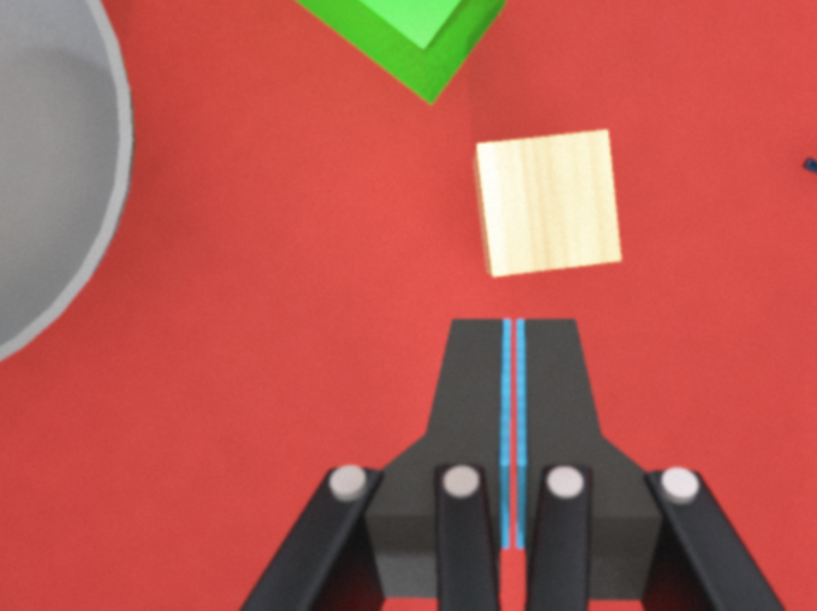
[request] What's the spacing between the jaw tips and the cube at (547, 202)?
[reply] 6.9 cm
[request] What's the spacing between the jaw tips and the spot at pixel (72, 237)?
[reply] 14.9 cm
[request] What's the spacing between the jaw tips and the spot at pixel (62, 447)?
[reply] 17.0 cm
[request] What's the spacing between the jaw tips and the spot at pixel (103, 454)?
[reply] 16.1 cm
